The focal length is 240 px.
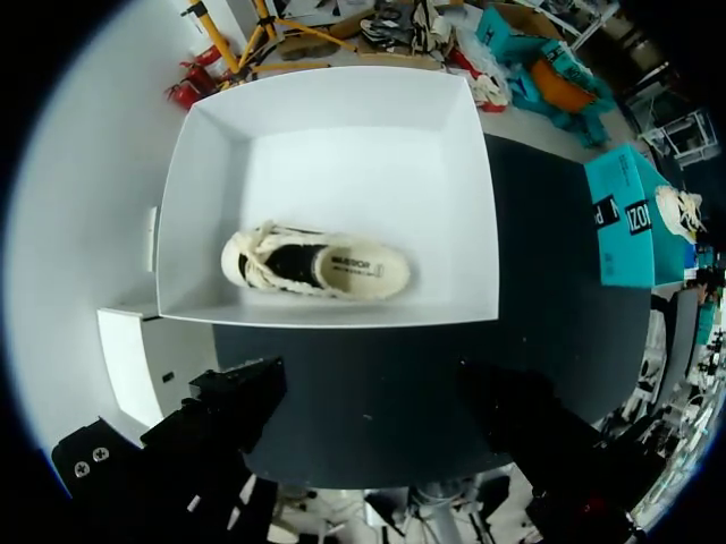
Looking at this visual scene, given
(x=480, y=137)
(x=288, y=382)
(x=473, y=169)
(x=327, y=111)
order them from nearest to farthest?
(x=480, y=137)
(x=473, y=169)
(x=327, y=111)
(x=288, y=382)

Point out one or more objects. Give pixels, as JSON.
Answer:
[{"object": "white box", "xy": [330, 312]}]

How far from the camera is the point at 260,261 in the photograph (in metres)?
0.27

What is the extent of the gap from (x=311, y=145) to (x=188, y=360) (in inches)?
40.97

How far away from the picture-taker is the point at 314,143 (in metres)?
0.34

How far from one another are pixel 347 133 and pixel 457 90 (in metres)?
0.19

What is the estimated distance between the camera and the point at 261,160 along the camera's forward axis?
337 mm

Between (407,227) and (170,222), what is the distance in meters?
0.33

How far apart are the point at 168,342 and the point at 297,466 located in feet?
2.96

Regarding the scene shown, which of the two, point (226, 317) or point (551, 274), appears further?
point (551, 274)

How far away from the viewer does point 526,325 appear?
0.35 metres

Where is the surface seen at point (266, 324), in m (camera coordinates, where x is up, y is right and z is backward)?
(-0.042, -0.095, -0.203)

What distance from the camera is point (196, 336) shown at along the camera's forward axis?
812 mm

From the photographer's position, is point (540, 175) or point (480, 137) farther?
point (540, 175)

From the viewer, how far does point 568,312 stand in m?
0.35

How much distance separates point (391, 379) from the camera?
34.5 cm

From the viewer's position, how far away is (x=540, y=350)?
13.67 inches

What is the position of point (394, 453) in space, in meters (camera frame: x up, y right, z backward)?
(-0.316, 0.044, -0.347)
